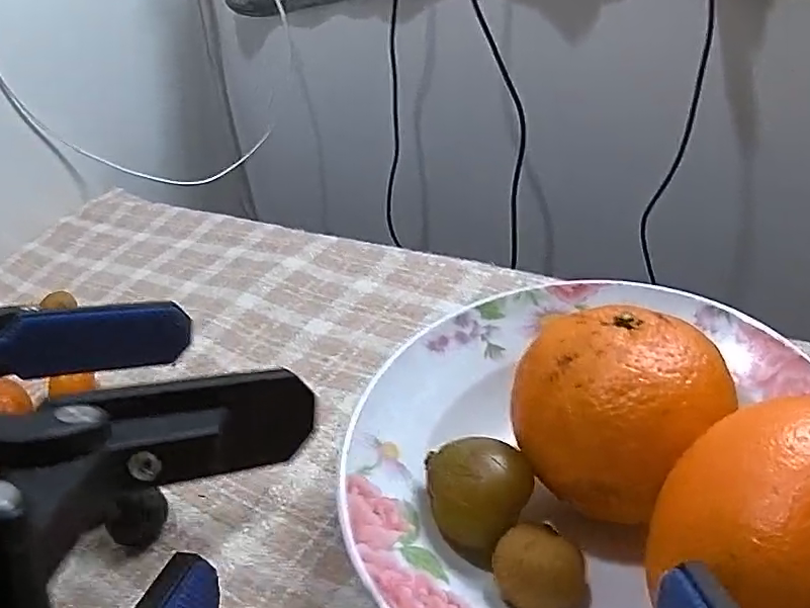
If the small brown wrinkled fruit located at 538,569 were pushed to the right in the image, would it end up nearer the photo's centre?
=> no
Which side of centre, left or right, is the only one the small brown wrinkled fruit located at 538,569 is present in?
=> right
